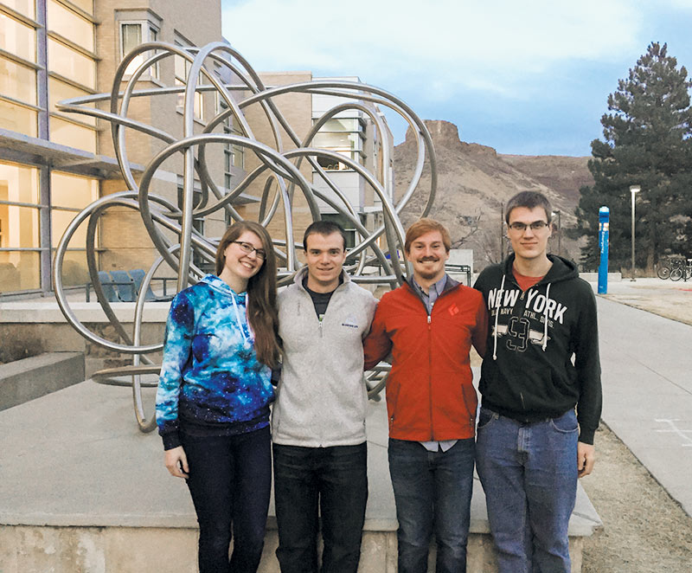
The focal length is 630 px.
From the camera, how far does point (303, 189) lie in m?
3.35

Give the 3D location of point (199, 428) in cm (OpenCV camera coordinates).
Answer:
(-55, 53, 234)

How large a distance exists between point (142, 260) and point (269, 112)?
33.8ft

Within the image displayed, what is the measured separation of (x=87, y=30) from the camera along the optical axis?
45.5ft

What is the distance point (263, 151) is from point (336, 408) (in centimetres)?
139

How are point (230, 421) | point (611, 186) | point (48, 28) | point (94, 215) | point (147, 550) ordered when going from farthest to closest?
point (611, 186)
point (48, 28)
point (94, 215)
point (147, 550)
point (230, 421)

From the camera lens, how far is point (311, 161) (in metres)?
5.17

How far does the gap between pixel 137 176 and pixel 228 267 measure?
1299cm

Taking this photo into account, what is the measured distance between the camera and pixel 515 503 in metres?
2.40

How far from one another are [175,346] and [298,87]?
2.11 metres

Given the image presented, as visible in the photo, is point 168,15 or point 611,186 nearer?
point 168,15

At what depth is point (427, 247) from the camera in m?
2.37

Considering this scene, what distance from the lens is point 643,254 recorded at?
37.8 metres

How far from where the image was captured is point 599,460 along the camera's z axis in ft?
15.7

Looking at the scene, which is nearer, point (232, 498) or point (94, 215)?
point (232, 498)

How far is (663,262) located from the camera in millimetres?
36781

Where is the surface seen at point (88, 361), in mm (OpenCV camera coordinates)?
(-2874, 836, 6984)

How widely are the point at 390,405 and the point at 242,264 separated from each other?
0.80m

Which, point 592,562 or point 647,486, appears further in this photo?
point 647,486

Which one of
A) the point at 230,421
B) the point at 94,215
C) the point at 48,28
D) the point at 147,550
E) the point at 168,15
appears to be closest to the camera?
the point at 230,421

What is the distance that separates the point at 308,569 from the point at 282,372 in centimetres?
79

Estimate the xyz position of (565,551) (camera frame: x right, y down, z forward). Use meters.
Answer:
(0.83, 1.01, 2.38)

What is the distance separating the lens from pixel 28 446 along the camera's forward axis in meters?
3.88
